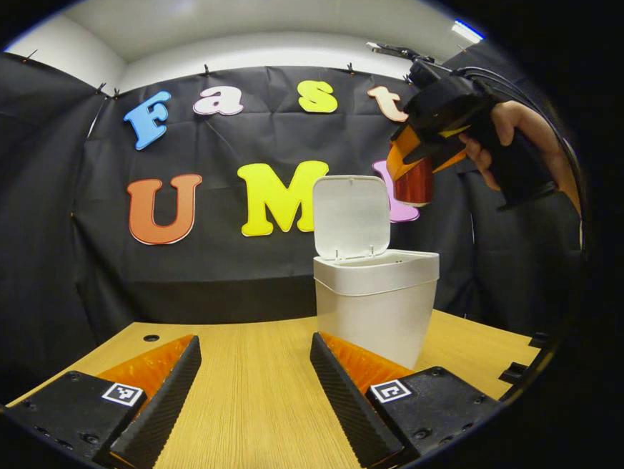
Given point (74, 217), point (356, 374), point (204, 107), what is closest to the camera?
point (356, 374)

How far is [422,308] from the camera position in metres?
0.303

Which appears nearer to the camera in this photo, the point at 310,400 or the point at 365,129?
the point at 310,400

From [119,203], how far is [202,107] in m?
0.558

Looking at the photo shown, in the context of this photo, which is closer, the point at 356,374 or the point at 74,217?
the point at 356,374

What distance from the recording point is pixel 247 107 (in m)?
0.800

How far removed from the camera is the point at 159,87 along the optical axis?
668 mm

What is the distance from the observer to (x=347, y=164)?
0.869m

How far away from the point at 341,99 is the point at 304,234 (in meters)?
0.757

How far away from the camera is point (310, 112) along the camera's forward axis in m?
0.861

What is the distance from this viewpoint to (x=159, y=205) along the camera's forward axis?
64.3cm

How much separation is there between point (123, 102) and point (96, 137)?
0.246m

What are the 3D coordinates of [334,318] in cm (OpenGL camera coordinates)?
(4.0, -14.1, -32.4)

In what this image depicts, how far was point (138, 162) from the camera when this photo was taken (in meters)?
0.625

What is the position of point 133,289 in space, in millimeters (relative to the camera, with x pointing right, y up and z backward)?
(-588, -210, -571)

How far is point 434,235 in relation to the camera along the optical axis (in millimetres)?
890

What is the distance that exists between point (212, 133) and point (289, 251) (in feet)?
1.949
